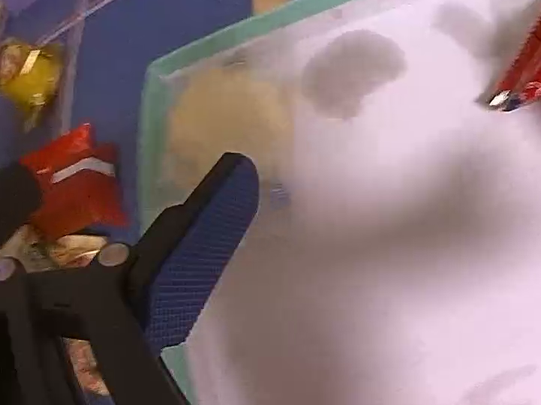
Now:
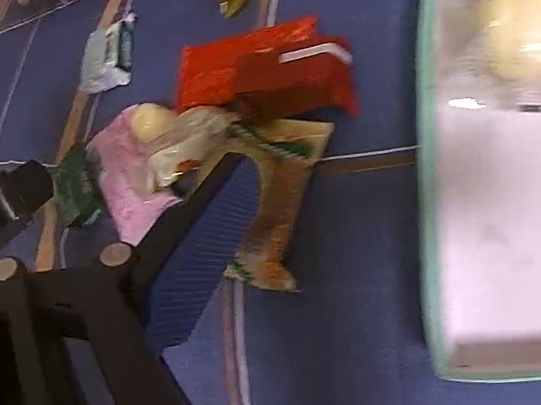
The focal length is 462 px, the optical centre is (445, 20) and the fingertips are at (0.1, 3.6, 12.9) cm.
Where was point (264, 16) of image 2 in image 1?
[59, 125]
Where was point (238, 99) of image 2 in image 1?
[27, 223]
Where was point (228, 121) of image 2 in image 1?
[28, 243]
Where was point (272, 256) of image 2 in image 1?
[79, 366]
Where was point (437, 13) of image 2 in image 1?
[155, 119]
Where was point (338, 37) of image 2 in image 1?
[105, 145]
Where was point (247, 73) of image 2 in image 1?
[33, 195]
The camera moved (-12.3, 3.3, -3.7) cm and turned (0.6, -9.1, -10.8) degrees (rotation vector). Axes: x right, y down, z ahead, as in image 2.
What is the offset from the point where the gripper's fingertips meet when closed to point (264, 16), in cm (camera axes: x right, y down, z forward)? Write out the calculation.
Same point in image 1: (59, 125)
Lens distortion: too large to triangulate
Depth: about 34.2 cm
Right of the camera: about -14.2 cm
Down from the camera: about -0.4 cm
Offset = (right, down, depth) - fingertips = (-14.2, -0.4, 34.2) - (0.1, 3.6, 12.9) = (-14.3, -4.0, 21.3) cm
Between the fingers? no
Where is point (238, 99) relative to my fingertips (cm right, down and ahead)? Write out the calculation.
Same point in image 1: (27, 223)
Lens distortion: too large to triangulate
Depth: about 24.8 cm
Right of the camera: about -12.1 cm
Down from the camera: about 4.6 cm
Offset = (right, down, depth) - fingertips = (-12.1, 4.6, 24.8) - (0.1, 3.6, 12.9) = (-12.2, 1.0, 11.9) cm
Between the fingers? no
